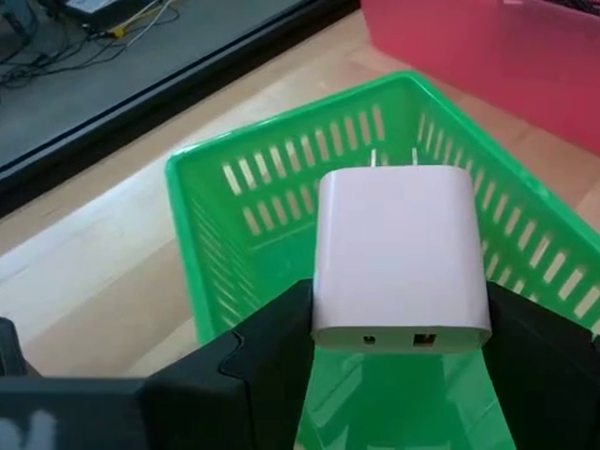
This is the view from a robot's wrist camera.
Query: Can you estimate how far the green basket @ <258, 188> is from the pale pink cube-shaped plug block @ <401, 255>, in centimetres? Round it. Answer in JSON.
Result: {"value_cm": 10}
Query: To pick up the pale pink cube-shaped plug block @ <401, 255>, how wide is it across, in centimetres? Round it. Answer in JSON.
Result: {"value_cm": 4}
Query: Between the pale pink cube-shaped plug block @ <401, 255> and the green basket @ <258, 188>, which is at greater depth? Answer in JSON.
Result: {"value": "green basket"}
